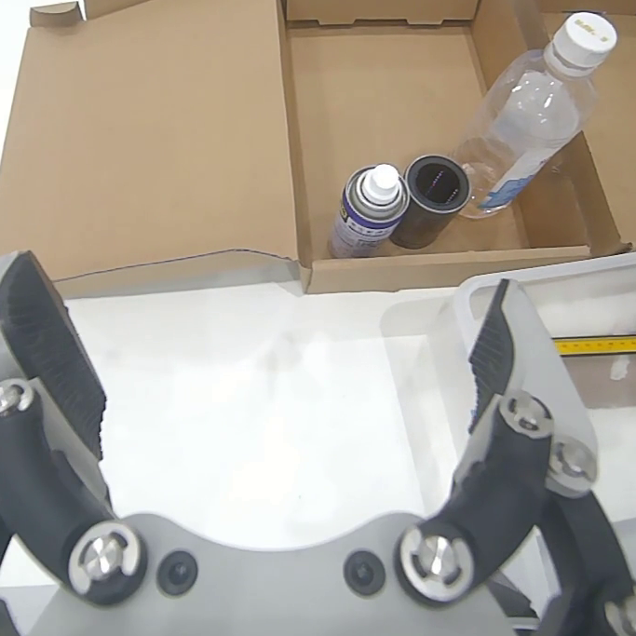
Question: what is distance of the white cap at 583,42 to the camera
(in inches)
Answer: About 9.3 in

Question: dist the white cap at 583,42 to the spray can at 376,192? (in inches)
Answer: About 5.4 in

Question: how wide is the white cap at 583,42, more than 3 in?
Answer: No

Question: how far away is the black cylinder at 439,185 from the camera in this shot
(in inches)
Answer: About 13.4 in

